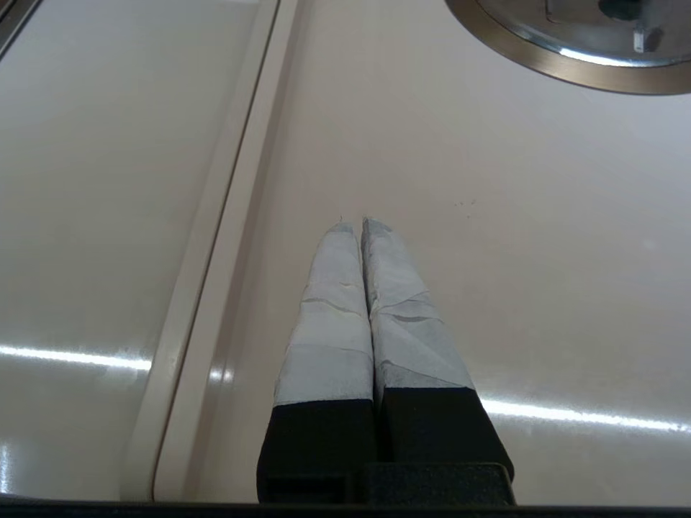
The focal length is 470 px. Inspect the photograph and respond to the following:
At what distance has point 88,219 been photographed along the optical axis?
0.323 meters

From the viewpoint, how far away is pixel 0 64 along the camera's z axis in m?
0.396

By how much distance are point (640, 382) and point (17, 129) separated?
1.583 feet

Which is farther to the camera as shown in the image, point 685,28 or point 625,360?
point 685,28

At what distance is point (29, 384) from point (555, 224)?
0.361m

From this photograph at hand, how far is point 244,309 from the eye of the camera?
30.0 cm

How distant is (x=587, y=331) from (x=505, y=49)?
0.892 feet

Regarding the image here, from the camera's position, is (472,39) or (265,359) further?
(472,39)

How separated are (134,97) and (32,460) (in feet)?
0.933

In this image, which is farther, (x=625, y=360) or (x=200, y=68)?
(x=200, y=68)

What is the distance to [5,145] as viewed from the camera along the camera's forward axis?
1.158 ft

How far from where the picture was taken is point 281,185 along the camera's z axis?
35.1 cm

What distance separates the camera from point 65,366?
0.888ft

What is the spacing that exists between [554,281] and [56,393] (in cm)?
32.1

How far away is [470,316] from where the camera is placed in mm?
303

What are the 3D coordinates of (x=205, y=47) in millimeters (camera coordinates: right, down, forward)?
(-128, -193, 419)

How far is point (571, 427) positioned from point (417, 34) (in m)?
0.360

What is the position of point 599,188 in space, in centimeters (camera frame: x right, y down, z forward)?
(19.0, -5.2, 36.1)

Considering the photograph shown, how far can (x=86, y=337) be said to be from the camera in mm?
280

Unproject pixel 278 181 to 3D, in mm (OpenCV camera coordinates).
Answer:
(-52, -58, 353)

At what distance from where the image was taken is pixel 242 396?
0.272 meters
